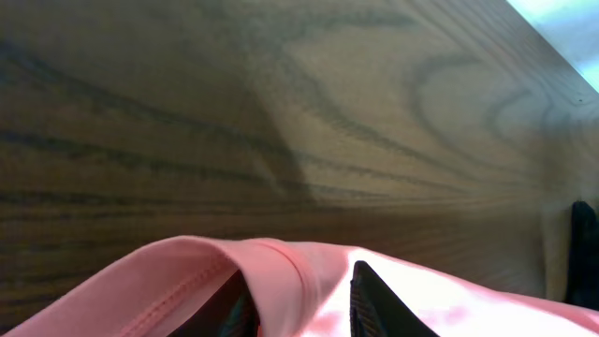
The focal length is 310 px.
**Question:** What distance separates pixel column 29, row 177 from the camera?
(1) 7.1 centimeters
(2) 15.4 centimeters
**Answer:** (1)

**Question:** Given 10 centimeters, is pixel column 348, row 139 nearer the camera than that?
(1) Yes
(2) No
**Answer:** (2)

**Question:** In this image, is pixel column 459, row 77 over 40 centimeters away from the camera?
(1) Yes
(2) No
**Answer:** (2)

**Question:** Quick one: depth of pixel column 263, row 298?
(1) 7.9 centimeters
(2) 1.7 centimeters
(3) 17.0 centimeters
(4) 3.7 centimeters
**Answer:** (1)

